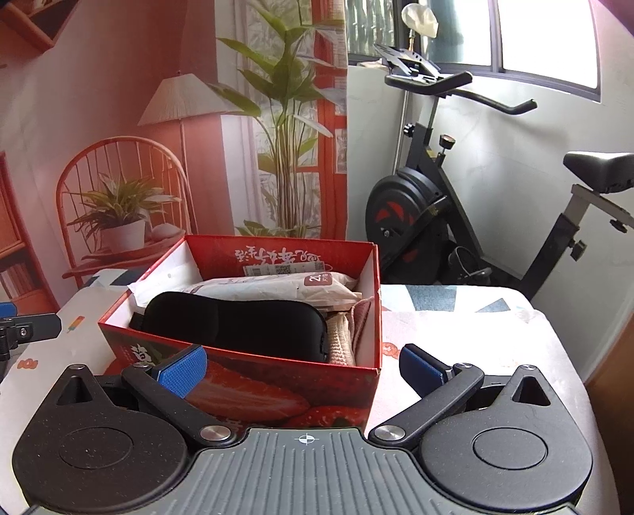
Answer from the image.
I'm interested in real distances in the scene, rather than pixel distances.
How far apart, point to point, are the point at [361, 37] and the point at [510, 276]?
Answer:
The distance is about 138.6 cm.
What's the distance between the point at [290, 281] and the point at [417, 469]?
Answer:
~28.8 cm
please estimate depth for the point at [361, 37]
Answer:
Looks like 117.0 cm.
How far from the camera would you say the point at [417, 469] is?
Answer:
The camera is 4.6 cm from the point at [417, 469].
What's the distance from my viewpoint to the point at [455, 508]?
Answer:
About 3.4 cm.
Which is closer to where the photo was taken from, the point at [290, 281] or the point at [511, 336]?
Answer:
The point at [290, 281] is closest.
